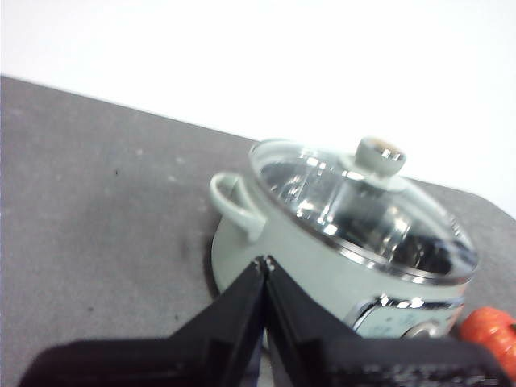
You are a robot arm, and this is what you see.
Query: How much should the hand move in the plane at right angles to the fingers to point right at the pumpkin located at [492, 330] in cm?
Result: 25.8 to the right, 21.8 down
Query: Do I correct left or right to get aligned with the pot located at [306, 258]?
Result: right
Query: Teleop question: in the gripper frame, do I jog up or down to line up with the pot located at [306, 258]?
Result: down
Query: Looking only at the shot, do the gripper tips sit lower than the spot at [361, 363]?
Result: no
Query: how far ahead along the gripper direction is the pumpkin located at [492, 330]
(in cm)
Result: 21.9
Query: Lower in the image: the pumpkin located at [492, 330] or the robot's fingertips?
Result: the pumpkin located at [492, 330]
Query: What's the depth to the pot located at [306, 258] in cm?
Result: 27.8
